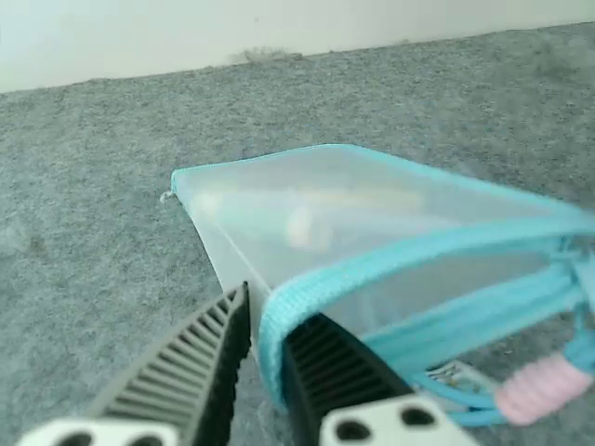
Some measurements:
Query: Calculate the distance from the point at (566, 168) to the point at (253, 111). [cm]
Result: 21.7
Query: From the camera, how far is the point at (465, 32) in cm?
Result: 40.4
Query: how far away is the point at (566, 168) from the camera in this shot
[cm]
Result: 26.9
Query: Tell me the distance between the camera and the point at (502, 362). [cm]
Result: 19.2
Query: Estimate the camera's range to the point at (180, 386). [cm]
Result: 8.4
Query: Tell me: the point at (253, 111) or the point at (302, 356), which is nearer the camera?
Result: point at (302, 356)
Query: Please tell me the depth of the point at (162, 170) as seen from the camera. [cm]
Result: 28.1
